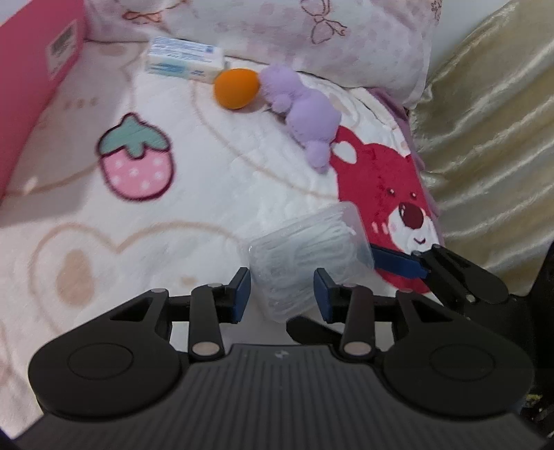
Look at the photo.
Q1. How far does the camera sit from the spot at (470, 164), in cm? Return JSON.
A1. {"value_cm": 54.1}

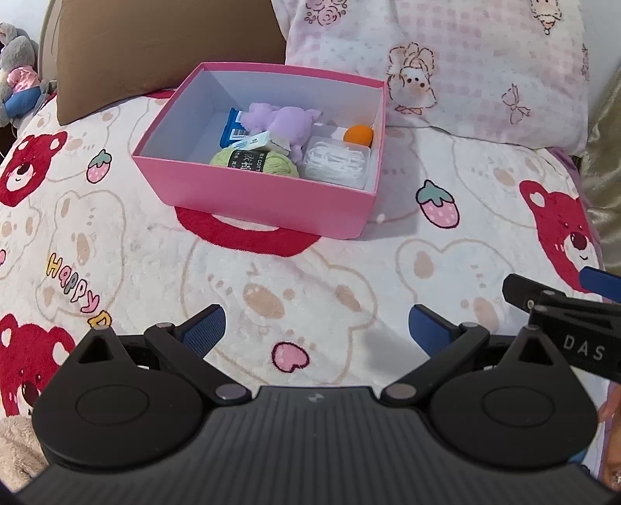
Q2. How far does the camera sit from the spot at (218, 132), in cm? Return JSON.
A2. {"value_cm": 44.0}

